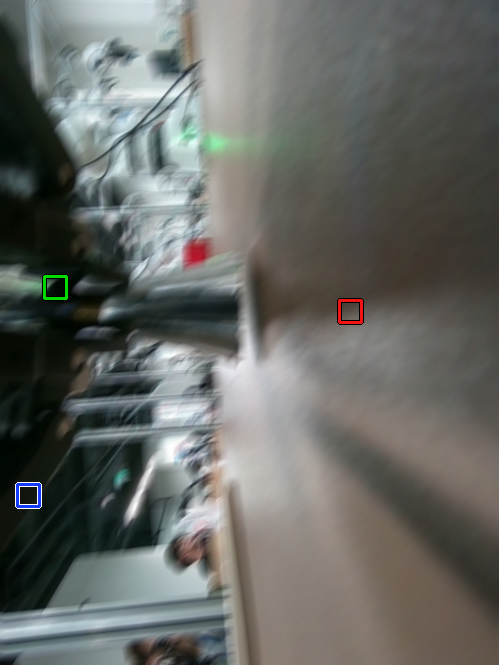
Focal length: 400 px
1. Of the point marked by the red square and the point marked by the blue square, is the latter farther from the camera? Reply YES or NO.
YES
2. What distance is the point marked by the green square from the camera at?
13.8 centimeters
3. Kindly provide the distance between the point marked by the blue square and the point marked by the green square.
7.0 centimeters
